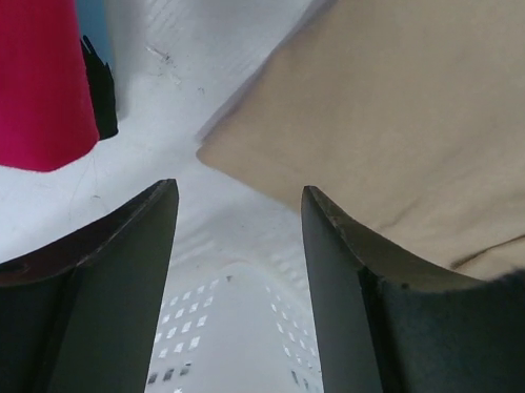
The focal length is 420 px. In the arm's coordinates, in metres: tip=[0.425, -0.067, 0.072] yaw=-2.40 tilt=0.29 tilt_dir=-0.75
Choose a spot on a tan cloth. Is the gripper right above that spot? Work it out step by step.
Tan cloth: pixel (429, 103)
Where the gripper would land: (245, 110)
Offset right in the picture: about 0.087 m
Offset up in the picture: about 0.006 m
Picture right, in the arm's axes = (cos(yaw), sin(yaw)) = (cos(-2.40), sin(-2.40)) = (-0.737, -0.675)
Picture up, in the arm's axes = (-sin(yaw), cos(yaw)) = (0.675, -0.737)
Move = offset right * picture right + offset up * picture up = 0.087 * (-0.737, -0.675) + 0.006 * (0.675, -0.737) = (-0.060, -0.063) m
Goal = tip + move = (0.425, -0.067) + (-0.060, -0.063) = (0.365, -0.130) m
Distance to move = sqrt((-0.060)^2 + (-0.063)^2) = 0.087 m
Lined up (within 0.02 m)? 0.087 >= 0.02, so no
